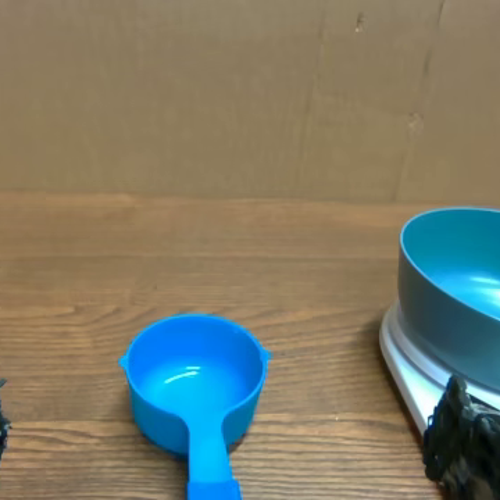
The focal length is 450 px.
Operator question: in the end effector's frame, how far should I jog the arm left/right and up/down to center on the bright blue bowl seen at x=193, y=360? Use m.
Move 0.022 metres left and 0.140 metres down.

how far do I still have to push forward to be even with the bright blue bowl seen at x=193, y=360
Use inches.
7.2 inches ahead.

